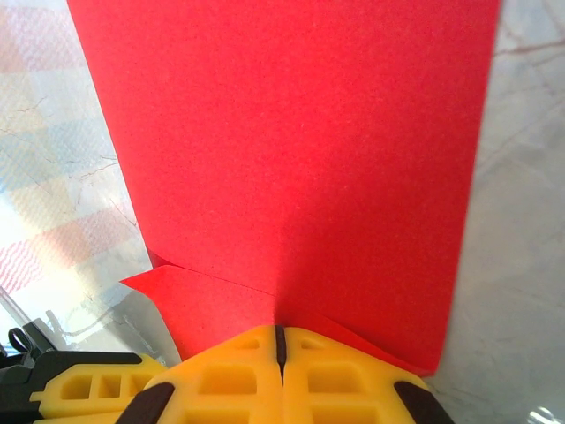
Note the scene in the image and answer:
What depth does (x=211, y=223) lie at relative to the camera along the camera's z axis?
93 mm

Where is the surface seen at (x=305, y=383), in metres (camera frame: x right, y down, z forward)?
(0.005, 0.031, 0.062)

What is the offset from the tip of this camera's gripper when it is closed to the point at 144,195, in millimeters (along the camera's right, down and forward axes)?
(-45, -41, 19)

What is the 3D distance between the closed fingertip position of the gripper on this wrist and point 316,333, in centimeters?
1.4

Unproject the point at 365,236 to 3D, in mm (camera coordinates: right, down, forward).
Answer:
(16, 4, 64)

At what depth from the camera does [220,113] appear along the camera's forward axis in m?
0.07

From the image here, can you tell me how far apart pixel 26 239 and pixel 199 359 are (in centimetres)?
25.5

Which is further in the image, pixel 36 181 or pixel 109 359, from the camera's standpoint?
pixel 36 181

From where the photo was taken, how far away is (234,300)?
0.10m

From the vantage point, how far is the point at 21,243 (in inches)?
11.02

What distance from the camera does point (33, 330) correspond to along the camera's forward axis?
41.3 cm

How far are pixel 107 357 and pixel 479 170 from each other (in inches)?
6.17

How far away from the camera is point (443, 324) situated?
0.200 feet

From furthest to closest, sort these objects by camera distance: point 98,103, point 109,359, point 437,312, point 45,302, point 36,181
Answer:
1. point 45,302
2. point 36,181
3. point 109,359
4. point 98,103
5. point 437,312

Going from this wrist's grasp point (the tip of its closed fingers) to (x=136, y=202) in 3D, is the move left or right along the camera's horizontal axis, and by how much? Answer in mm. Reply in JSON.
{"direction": "left", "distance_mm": 50}

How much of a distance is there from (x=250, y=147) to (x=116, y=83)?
0.05 metres

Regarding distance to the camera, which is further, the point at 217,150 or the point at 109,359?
the point at 109,359

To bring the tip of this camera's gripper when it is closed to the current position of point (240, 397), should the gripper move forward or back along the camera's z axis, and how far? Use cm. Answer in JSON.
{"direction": "back", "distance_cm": 3.5}

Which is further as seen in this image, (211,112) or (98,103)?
(98,103)

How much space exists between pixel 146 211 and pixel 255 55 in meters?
0.07

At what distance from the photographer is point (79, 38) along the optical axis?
10.1 cm

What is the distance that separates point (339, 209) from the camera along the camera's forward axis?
2.55 inches

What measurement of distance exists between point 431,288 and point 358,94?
3.5cm

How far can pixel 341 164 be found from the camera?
6.1 centimetres

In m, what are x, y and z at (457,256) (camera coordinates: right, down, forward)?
(0.029, 0.007, 0.055)

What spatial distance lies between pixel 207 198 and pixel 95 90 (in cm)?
5.5

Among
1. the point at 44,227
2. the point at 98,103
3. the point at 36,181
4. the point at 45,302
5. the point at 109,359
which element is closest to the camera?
the point at 98,103
